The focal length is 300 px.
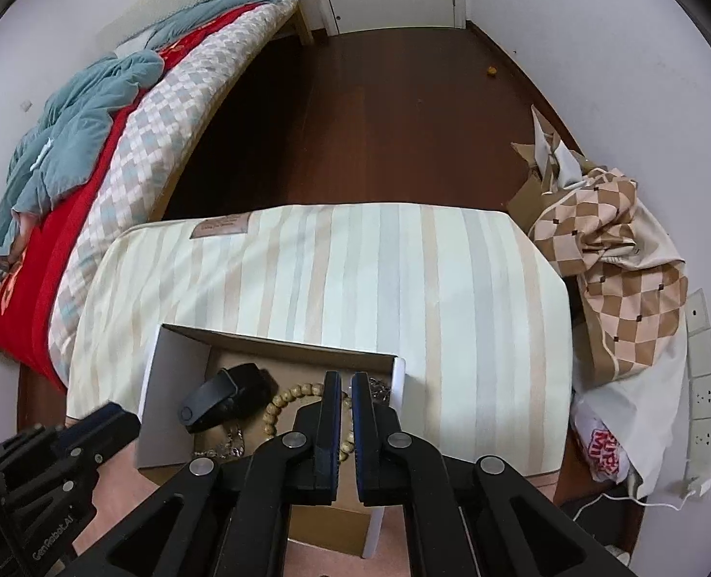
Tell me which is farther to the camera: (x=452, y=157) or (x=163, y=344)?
(x=452, y=157)

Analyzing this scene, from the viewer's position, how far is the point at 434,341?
223 mm

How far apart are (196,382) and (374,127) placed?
1.041 metres

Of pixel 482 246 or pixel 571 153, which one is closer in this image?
pixel 482 246

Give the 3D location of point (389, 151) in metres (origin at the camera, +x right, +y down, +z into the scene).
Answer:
(0.118, -0.462, 0.926)

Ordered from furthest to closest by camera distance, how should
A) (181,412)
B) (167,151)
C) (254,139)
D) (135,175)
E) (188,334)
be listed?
(254,139)
(167,151)
(135,175)
(188,334)
(181,412)

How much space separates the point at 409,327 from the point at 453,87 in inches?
50.56

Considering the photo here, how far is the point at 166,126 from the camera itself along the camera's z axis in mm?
466

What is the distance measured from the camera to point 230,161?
1.047m

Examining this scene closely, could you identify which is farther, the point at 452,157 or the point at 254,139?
the point at 254,139

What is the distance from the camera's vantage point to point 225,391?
0.187 m

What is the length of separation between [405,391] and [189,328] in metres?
0.167

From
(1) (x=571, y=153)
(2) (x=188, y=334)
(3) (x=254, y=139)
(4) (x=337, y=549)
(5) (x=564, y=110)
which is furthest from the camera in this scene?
(3) (x=254, y=139)

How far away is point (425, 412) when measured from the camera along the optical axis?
20.5cm

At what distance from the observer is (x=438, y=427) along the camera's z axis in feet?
0.652

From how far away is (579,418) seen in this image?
0.452 meters

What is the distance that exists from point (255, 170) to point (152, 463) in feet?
3.386

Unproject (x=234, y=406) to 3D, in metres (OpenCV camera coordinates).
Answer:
(-0.090, 0.087, 0.197)

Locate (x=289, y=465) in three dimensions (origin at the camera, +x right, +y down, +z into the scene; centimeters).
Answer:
(-1.6, 4.4, 6.4)

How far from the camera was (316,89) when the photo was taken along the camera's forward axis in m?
1.172

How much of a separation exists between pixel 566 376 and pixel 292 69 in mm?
1811

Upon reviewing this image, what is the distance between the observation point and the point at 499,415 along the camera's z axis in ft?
0.632

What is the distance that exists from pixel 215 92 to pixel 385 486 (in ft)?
2.707
